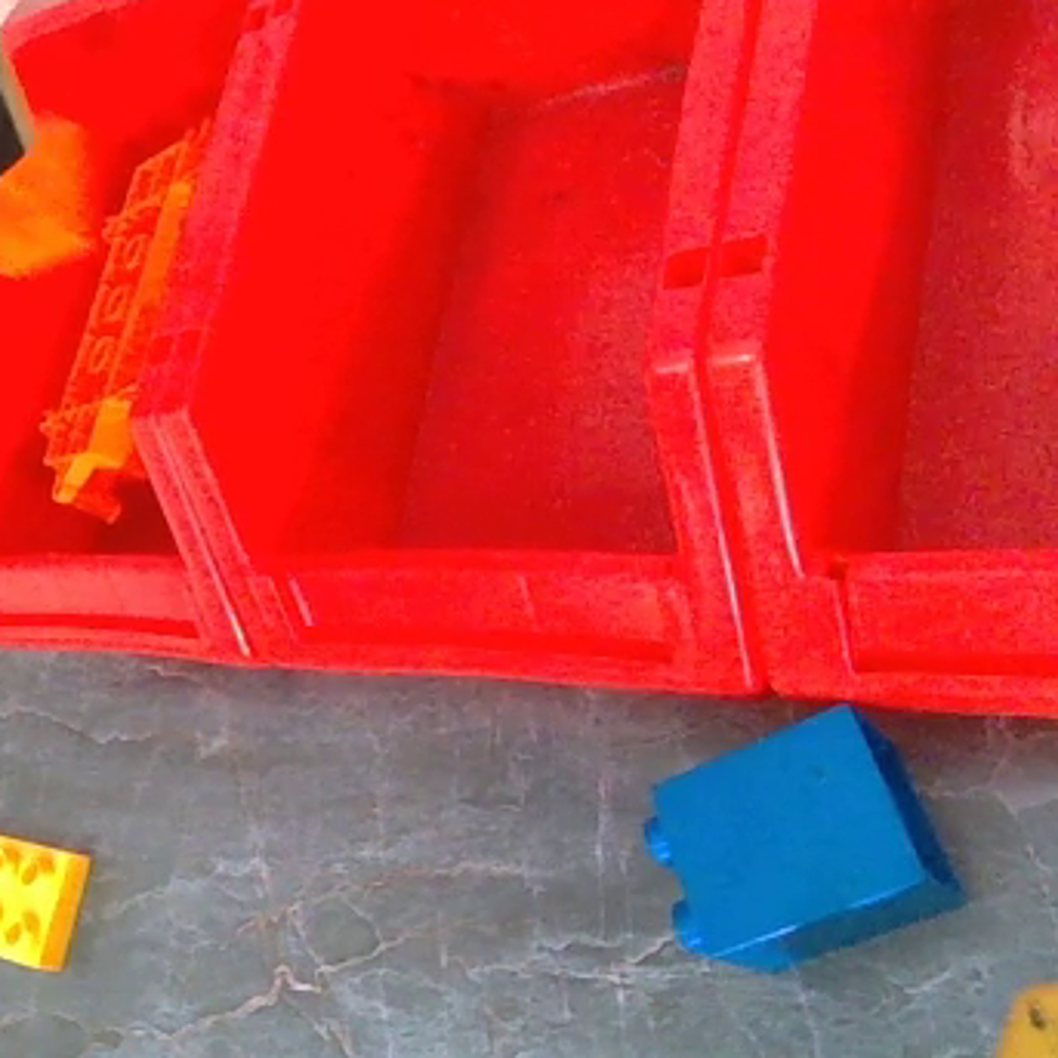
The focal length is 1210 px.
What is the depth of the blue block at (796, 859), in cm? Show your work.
Real size ≈ 3.8 cm
Endpoints: (748, 748), (835, 949)
Apparent size = sqrt((835 - 748)^2 + (949 - 748)^2) = 219 px
Distance from the camera = focal length * real size / apparent size = 1210 * 3.8 / 219 = 21.0 cm
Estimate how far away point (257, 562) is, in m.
0.266
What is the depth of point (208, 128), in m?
0.352
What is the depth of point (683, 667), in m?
0.217
